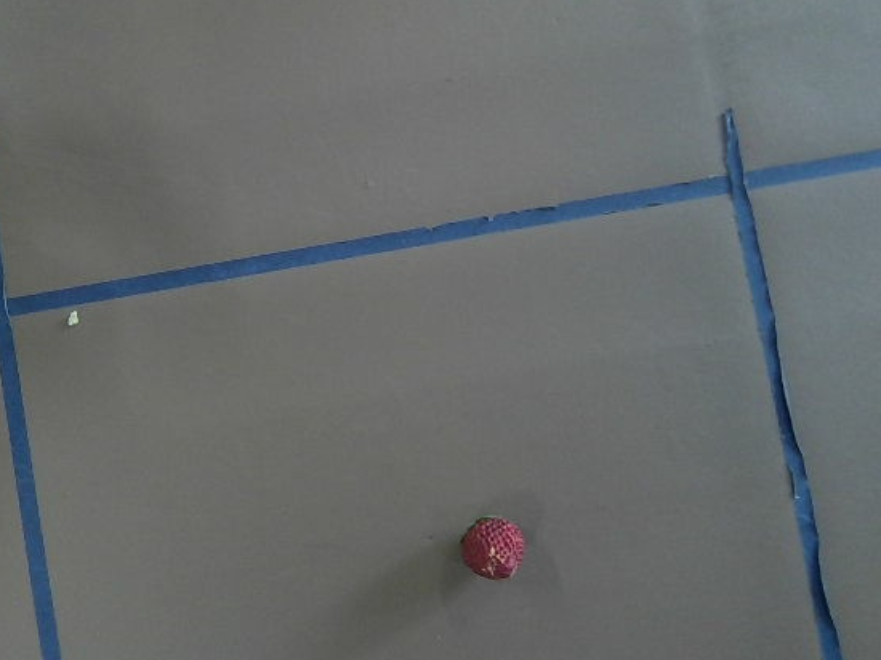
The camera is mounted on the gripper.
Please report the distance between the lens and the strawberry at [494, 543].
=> Approximately 0.361 meters.
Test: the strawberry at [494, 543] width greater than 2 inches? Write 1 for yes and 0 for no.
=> 0
